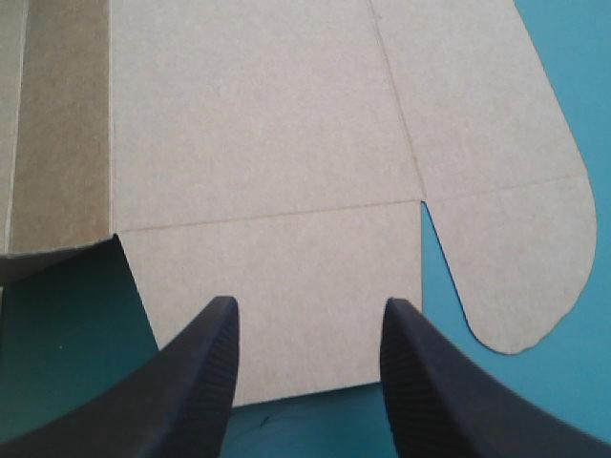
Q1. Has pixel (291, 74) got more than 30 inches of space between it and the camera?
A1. No

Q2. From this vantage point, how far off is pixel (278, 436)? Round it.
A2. Roughly 10 inches.

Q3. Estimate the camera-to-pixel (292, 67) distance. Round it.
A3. I'd say 13 inches.

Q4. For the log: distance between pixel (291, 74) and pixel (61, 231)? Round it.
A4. I'd say 7 inches.

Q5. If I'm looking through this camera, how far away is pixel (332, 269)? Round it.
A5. Roughly 10 inches.

